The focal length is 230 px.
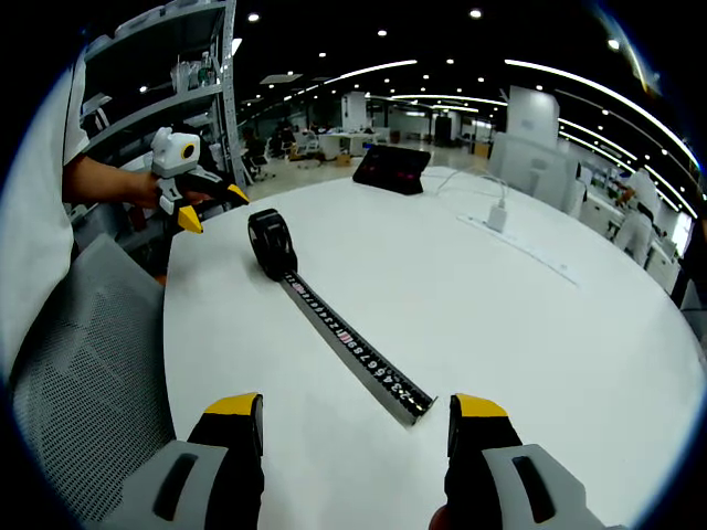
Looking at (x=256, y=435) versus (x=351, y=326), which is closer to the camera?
(x=256, y=435)

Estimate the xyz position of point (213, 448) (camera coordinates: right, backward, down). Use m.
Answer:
(-0.049, -0.054, 0.058)

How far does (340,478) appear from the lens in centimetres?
12.2

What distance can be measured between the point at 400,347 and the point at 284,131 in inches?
213.11

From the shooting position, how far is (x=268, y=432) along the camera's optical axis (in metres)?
0.148

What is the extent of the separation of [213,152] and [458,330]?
125.4 cm

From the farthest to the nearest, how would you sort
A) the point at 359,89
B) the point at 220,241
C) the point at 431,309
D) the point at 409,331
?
the point at 359,89 → the point at 220,241 → the point at 431,309 → the point at 409,331

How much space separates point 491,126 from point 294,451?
5944mm

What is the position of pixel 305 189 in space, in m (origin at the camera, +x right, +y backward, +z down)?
(-0.143, -0.620, -0.259)

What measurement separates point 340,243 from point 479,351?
10.15 inches

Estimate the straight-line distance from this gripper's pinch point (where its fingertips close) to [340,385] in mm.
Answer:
68

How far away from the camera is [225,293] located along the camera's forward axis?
0.277 m

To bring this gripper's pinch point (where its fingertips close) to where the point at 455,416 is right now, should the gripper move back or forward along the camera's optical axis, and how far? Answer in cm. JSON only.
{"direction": "back", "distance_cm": 4.9}

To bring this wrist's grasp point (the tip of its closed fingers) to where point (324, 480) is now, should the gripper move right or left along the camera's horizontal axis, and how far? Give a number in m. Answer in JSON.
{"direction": "left", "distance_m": 0.027}

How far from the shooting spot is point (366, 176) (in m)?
0.662

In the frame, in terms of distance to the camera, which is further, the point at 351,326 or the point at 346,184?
the point at 346,184

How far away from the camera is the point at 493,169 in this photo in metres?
0.904

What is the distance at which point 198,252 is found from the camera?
1.264 ft

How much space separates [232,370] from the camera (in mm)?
191

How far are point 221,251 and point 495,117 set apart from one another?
5761mm

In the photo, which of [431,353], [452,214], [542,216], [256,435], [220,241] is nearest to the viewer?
[256,435]

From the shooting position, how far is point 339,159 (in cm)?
365.9

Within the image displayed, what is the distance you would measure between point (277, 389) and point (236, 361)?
5.4cm

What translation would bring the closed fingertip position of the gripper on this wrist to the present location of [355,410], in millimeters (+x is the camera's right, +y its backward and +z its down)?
(-5, -42, 43)

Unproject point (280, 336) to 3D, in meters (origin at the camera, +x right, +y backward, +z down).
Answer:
(-0.078, -0.227, 0.057)

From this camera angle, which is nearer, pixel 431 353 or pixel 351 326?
pixel 431 353

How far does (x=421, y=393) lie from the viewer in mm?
163
